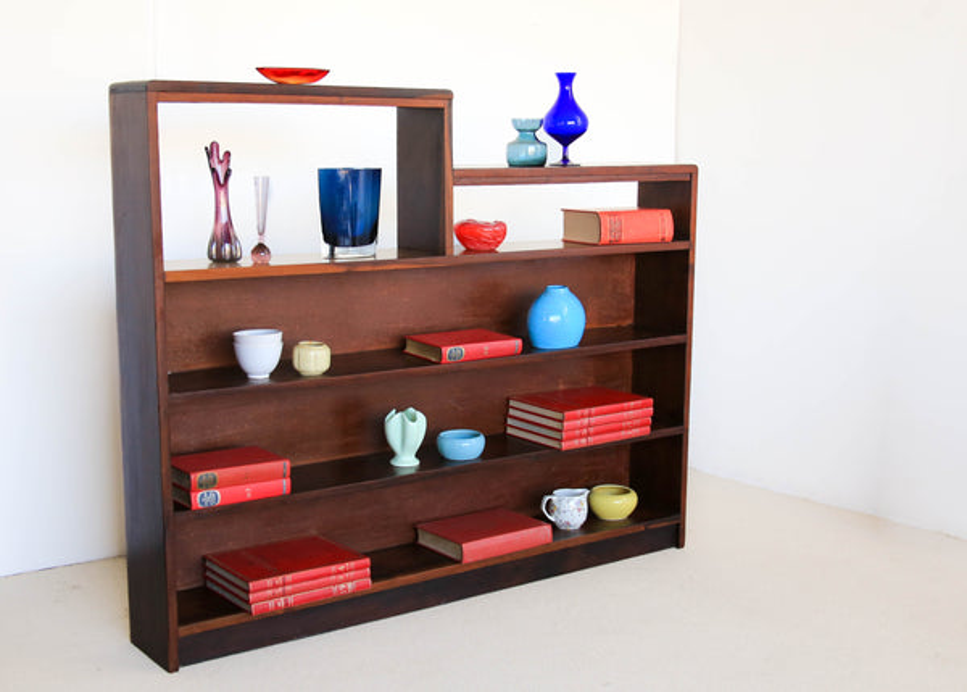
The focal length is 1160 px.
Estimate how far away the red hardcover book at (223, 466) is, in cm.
318.8
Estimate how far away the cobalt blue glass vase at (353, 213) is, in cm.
336.3
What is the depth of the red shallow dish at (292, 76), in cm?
311.5
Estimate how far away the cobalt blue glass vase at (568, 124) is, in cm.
375.2
